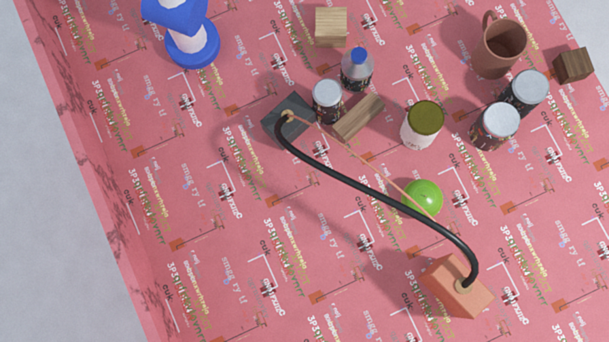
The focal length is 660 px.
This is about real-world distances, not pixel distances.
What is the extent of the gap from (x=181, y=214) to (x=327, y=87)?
0.375 meters

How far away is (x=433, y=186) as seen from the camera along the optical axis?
3.931 feet

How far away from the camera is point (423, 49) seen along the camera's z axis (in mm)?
1317

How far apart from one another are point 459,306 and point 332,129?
1.347ft

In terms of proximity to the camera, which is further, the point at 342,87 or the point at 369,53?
the point at 342,87

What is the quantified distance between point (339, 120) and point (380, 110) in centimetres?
8.7

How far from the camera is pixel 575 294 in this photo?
1216 millimetres

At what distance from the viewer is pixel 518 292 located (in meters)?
1.219

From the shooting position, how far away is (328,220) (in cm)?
125.5

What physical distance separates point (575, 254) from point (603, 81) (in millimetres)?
979

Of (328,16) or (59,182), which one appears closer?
(328,16)

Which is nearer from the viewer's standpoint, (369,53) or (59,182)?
(369,53)

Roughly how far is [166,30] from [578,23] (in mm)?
1360

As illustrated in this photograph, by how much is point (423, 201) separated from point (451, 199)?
0.097 m

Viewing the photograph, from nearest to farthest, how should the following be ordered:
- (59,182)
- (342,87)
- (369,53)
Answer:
(369,53)
(342,87)
(59,182)

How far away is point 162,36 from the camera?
133.8 centimetres

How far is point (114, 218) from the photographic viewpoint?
1134 mm

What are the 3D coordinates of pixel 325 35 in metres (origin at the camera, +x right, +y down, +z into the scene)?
(0.041, -0.261, 1.264)

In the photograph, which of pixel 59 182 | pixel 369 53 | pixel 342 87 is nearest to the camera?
pixel 369 53

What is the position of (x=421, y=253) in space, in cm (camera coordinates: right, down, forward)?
(21.9, 15.5, 123.8)

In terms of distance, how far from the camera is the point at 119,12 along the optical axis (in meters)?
1.351

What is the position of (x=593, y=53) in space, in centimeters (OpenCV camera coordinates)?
(89.1, -36.1, 202.6)

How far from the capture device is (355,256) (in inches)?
48.82
